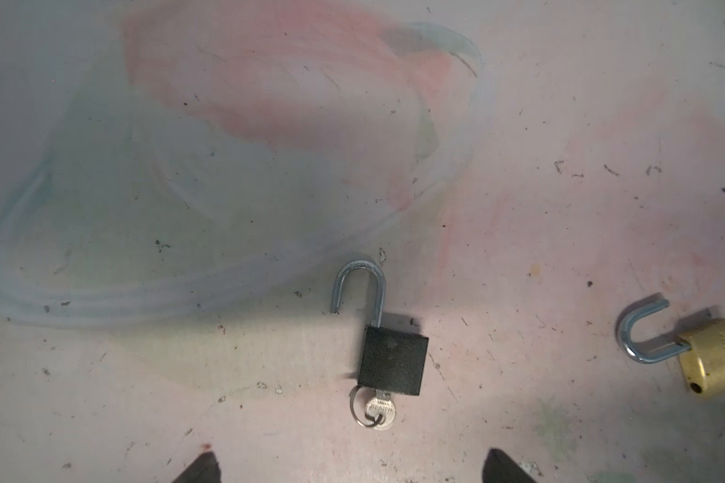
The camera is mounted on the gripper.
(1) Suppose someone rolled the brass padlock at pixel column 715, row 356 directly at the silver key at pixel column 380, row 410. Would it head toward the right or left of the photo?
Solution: left
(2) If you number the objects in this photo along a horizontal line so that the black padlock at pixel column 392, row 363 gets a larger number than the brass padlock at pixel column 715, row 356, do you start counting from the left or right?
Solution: right
